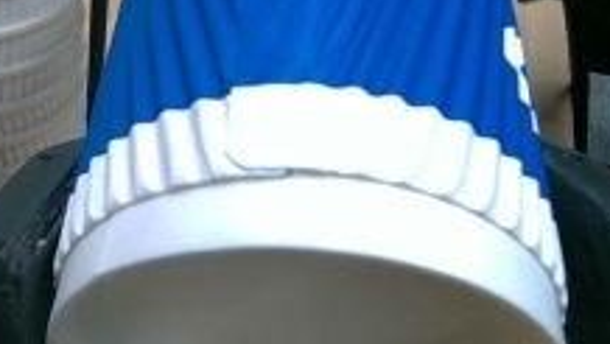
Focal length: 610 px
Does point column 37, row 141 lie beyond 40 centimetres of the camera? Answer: No.
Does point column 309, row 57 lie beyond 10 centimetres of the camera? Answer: No.
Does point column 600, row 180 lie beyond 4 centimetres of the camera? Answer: Yes.
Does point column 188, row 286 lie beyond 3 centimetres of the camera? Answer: Yes.
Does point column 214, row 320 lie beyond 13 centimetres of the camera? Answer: No.
